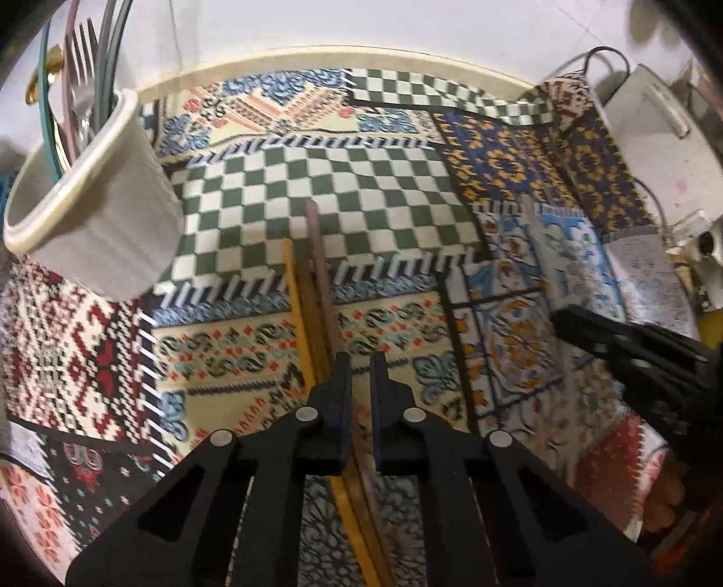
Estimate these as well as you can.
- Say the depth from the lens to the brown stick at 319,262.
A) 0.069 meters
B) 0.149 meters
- B
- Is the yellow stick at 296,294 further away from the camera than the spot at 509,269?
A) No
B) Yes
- A
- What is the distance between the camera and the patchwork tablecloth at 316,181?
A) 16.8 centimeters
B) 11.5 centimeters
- A
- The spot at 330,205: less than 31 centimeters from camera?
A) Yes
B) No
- A
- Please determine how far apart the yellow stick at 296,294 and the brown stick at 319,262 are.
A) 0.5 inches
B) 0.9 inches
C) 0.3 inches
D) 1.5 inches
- B
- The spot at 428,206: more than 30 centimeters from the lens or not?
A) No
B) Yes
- A
